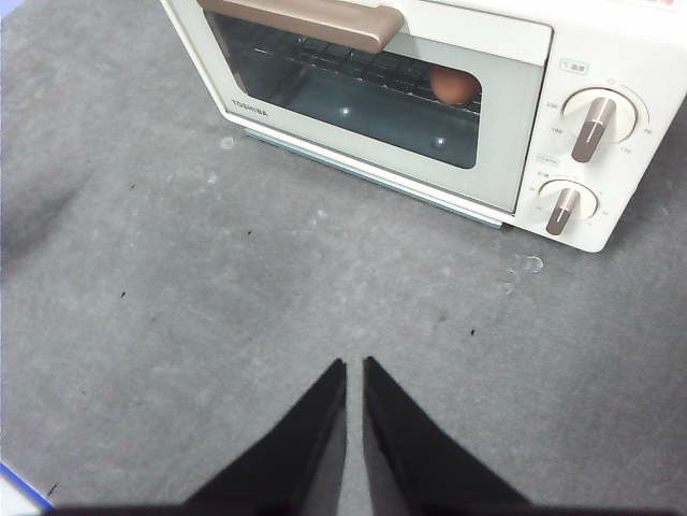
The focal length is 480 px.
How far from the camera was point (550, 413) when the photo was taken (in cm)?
33.0

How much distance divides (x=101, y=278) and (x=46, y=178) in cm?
15.9

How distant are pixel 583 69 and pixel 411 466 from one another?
0.230m

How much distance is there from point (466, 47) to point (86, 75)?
1.710ft

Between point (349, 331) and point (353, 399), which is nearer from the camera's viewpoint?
point (353, 399)

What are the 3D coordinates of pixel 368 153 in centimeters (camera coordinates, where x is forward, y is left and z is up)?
(40.7, -1.4, 8.7)

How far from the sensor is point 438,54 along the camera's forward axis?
280 millimetres

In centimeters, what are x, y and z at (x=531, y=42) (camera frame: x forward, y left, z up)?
(24.1, -8.9, 10.6)

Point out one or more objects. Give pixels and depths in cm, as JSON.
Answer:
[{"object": "egg", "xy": [454, 86], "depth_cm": 31.1}, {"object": "oven", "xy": [505, 160], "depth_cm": 32.3}]

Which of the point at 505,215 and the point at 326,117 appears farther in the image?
the point at 326,117

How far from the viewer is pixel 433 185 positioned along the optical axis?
39.7cm

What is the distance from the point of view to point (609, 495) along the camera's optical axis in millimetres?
302

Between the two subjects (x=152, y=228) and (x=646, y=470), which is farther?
(x=152, y=228)

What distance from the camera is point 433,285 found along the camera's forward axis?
15.33 inches

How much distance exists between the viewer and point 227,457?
1.148 feet

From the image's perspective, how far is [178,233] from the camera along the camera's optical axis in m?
0.456

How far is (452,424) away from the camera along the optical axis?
0.336 meters

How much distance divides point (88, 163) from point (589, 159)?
48.6 cm
